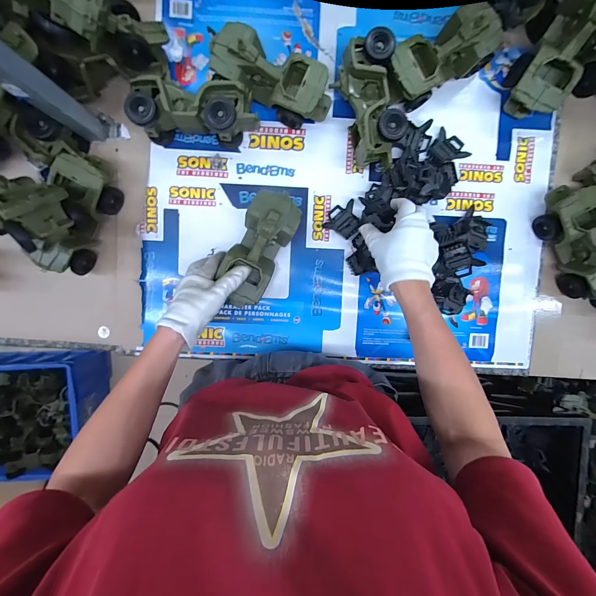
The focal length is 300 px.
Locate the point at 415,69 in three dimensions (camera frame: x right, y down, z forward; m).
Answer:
(0.174, -0.338, 0.443)

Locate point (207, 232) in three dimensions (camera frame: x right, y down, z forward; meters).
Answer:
(-0.157, -0.113, 0.521)

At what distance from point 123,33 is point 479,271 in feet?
2.167

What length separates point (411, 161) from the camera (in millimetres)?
503

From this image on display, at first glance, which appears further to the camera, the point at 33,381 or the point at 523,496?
the point at 33,381

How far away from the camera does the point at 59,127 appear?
45.0 cm

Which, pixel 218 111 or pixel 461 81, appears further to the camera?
pixel 461 81

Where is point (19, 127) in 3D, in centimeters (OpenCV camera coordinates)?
(-40.1, -24.5, 43.2)

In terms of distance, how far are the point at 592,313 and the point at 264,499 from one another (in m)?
0.670

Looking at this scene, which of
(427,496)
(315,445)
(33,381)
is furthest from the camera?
(33,381)

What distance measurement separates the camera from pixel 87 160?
449 millimetres

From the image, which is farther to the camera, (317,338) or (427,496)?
(317,338)

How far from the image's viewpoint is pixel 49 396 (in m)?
1.052

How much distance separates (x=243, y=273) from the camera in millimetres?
443

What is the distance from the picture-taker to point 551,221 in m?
0.492

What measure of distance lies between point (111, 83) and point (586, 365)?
980mm

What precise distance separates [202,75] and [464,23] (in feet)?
1.332

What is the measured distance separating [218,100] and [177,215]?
0.627 feet

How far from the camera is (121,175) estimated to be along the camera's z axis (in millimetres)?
510

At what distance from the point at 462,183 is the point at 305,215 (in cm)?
28.0

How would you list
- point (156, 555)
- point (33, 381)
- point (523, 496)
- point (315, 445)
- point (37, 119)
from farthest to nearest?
point (33, 381) > point (37, 119) > point (523, 496) > point (315, 445) > point (156, 555)

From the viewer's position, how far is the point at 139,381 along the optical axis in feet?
1.168

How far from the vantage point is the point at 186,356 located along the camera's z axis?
0.535 m
